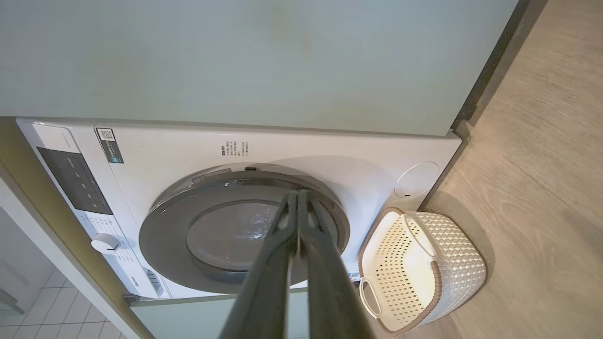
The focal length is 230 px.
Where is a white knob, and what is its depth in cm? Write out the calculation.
Location: (105, 244)
Edge pixels: (95, 236), (115, 250)
Size in the image = √((115 - 95)² + (250 - 236)²) = 24 px
True size ≈ 4.9 cm
Distance from the camera = focal length × true size / size in the image = 230 × 4.9 / 24 = 47.0 cm
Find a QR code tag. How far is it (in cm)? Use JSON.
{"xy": [105, 133], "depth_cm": 33.1}
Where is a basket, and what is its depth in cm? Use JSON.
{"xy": [421, 265], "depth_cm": 62.0}
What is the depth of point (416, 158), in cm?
48.3
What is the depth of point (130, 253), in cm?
52.0
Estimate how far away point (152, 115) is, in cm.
33.0
